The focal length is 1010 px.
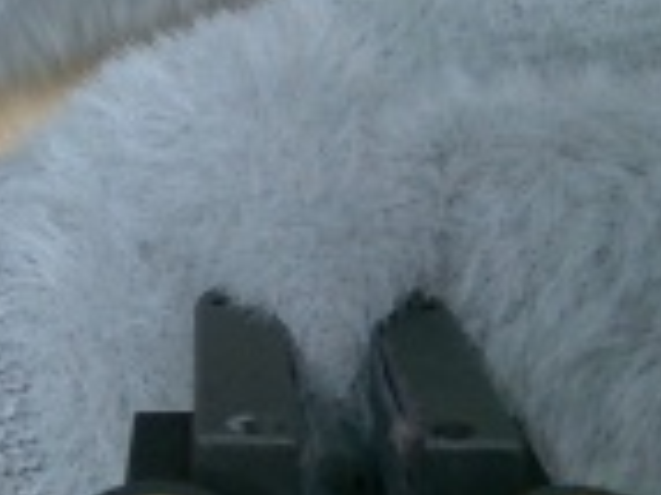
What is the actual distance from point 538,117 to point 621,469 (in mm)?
35

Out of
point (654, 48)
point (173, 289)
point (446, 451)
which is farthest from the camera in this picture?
point (654, 48)

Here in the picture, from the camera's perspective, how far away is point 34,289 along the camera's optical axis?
0.352 feet

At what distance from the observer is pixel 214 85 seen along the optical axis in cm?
11.1

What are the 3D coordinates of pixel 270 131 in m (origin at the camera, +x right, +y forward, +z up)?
(-0.006, 0.103, 0.012)

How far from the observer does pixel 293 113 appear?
0.344 feet

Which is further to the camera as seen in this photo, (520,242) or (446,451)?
(520,242)

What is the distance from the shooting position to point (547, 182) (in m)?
0.10

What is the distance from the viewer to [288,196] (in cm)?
9.8

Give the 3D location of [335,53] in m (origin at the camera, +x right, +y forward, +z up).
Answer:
(0.000, 0.113, 0.021)

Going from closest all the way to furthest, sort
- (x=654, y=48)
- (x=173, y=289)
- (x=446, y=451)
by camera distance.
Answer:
(x=446, y=451)
(x=173, y=289)
(x=654, y=48)

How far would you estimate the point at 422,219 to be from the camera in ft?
0.32

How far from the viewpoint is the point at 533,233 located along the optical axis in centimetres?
9.7

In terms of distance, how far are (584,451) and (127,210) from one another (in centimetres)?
5.0

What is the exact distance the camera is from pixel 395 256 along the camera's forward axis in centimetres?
9.4

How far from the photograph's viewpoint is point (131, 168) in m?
0.11

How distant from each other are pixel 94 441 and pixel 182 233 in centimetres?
2.2

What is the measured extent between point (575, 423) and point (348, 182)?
1.19 inches

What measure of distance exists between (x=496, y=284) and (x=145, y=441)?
36 mm

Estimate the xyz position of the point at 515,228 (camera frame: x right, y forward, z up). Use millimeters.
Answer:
(17, 98, 2)

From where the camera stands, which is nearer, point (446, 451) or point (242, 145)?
point (446, 451)
